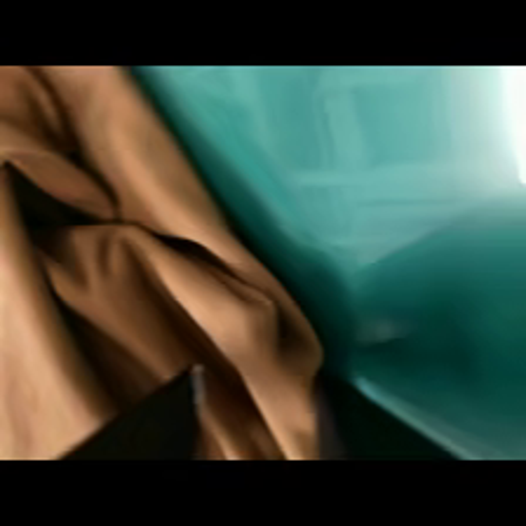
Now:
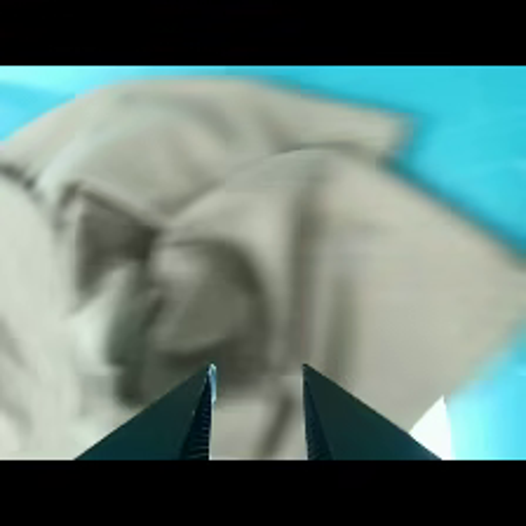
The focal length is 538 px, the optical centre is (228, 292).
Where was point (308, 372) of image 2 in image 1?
on the gripper
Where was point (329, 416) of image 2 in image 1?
on the gripper
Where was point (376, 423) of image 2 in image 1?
on the gripper
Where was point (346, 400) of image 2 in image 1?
on the gripper
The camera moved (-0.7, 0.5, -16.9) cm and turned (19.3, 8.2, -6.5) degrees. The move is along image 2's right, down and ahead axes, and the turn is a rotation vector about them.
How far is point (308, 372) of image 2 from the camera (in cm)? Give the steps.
Same point in image 1: it moves with the camera, so can't triangulate
Depth ≈ 18.8 cm
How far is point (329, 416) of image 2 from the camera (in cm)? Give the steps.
Same point in image 1: it moves with the camera, so can't triangulate
Depth ≈ 15.1 cm
